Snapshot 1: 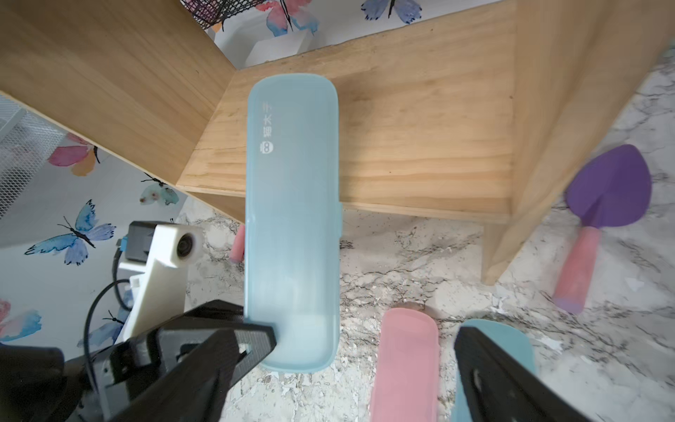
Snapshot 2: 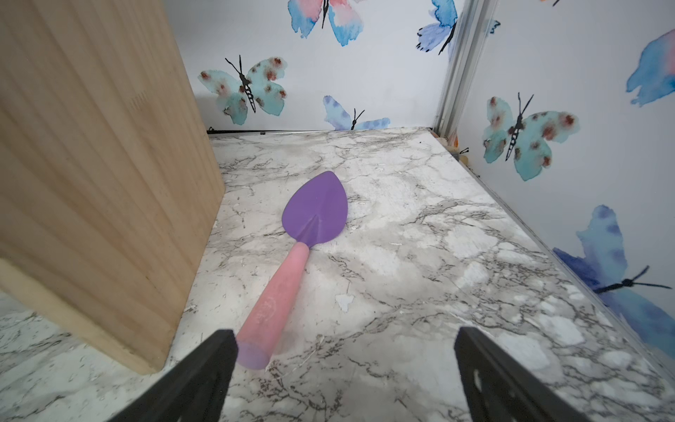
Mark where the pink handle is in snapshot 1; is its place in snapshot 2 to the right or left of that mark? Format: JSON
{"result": "left"}
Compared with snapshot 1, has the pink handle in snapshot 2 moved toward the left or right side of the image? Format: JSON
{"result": "left"}
